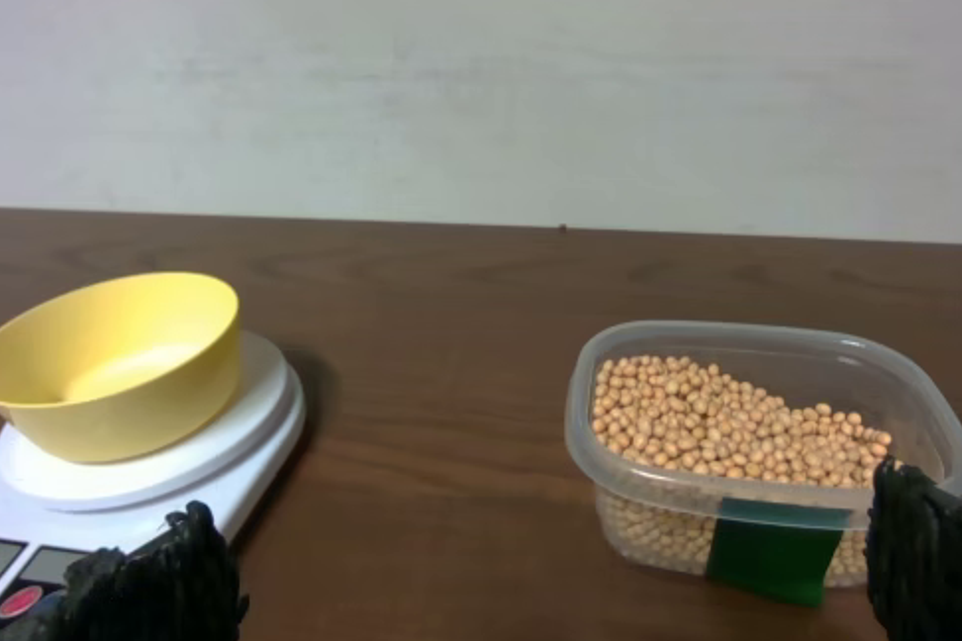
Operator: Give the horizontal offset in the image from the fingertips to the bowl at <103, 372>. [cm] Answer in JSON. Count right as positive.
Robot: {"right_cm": -23.4}
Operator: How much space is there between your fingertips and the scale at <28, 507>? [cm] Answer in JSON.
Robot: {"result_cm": 31.2}
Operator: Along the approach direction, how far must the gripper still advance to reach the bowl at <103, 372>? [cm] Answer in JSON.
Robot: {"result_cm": 23.3}
